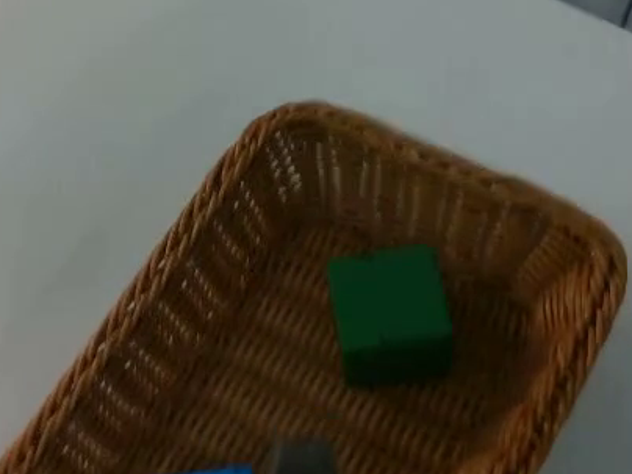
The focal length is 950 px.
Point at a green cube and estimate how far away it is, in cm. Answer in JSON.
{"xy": [388, 298], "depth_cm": 43.0}
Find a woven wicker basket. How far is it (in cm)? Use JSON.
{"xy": [211, 363], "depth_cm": 48.0}
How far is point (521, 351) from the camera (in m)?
0.46
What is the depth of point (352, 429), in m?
0.46
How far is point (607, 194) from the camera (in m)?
0.51
